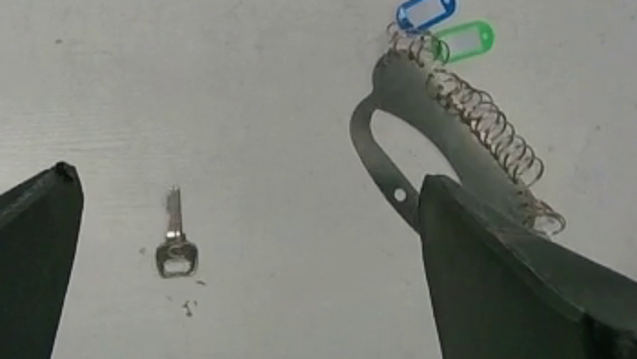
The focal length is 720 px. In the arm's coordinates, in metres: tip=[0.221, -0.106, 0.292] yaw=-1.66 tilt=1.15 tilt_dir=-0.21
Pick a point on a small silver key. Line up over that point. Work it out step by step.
Small silver key: pixel (177, 259)
Where the gripper would land: (145, 248)
Gap right in the picture: about 0.019 m
Gap up in the picture: about -0.006 m
Picture right, in the arm's axes = (cos(yaw), sin(yaw)) = (cos(-1.66), sin(-1.66)) = (-0.089, -0.996)
Picture up, in the arm's axes = (-sin(yaw), cos(yaw)) = (0.996, -0.089)
Move = gap right * picture right + gap up * picture up = 0.019 * (-0.089, -0.996) + (-0.006) * (0.996, -0.089) = (-0.008, -0.018) m
New position = tip + move = (0.221, -0.106) + (-0.008, -0.018) = (0.213, -0.124) m
Length of the move = sqrt((-0.008)^2 + (-0.018)^2) = 0.01970 m
Lined up before moving (within 0.02 m)? 0.01970 < 0.02, so yes
